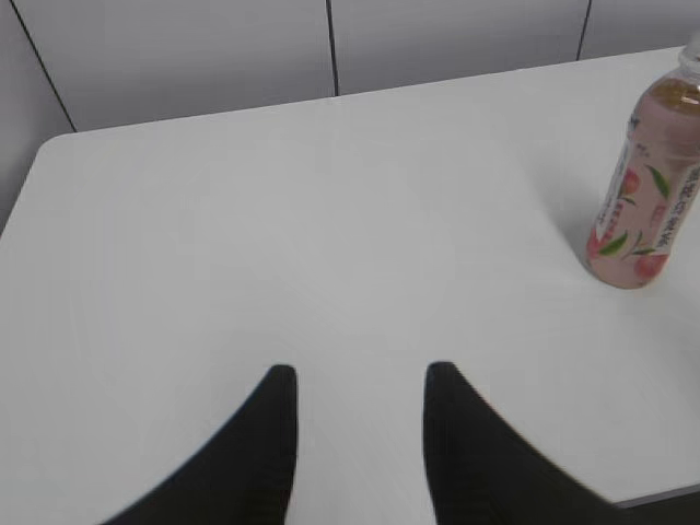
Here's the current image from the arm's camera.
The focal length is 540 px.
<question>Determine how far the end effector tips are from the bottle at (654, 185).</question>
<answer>35.9 cm</answer>
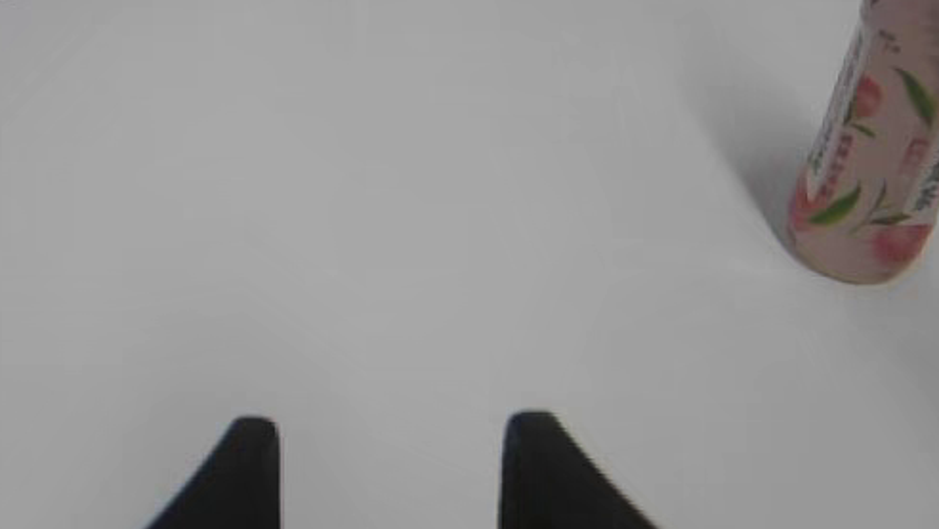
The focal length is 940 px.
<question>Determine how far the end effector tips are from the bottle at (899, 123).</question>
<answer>36.3 cm</answer>
